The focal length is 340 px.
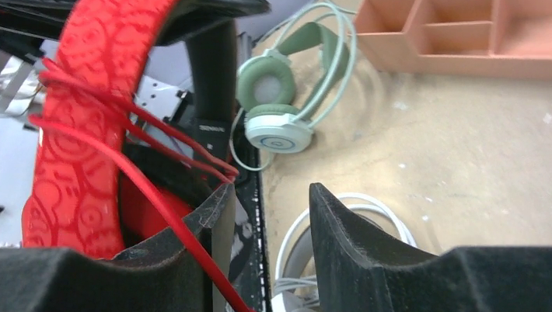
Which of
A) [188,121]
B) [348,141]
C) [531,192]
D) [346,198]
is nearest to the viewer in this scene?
[531,192]

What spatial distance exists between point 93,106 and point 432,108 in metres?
0.409

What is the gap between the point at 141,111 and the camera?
0.350 ft

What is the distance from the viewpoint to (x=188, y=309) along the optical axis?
0.068 metres

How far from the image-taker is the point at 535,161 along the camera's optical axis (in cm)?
33.0

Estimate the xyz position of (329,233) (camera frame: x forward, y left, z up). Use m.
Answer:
(0.092, -0.014, -0.021)

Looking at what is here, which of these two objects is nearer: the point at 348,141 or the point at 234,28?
the point at 234,28

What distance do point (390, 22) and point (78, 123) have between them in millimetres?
464

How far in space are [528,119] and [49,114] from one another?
1.358ft

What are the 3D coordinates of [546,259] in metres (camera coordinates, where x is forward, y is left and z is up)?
(0.034, -0.027, -0.010)

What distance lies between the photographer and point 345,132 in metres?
0.497

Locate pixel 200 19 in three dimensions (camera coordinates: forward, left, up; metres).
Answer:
(0.187, 0.042, 0.076)

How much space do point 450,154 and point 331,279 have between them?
1.158 feet

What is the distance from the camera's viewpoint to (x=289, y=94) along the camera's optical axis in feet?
1.893

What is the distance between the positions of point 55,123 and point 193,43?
0.128 meters

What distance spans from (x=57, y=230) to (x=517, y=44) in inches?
17.22

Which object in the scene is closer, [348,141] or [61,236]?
[61,236]

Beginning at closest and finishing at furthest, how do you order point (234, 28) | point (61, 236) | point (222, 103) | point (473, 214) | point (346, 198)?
point (61, 236) < point (234, 28) < point (222, 103) < point (473, 214) < point (346, 198)

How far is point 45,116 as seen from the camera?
104mm

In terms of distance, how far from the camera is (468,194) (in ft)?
1.178

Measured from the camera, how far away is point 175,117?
52.9 centimetres

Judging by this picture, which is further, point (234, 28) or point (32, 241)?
point (234, 28)

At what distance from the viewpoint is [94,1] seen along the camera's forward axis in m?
0.117
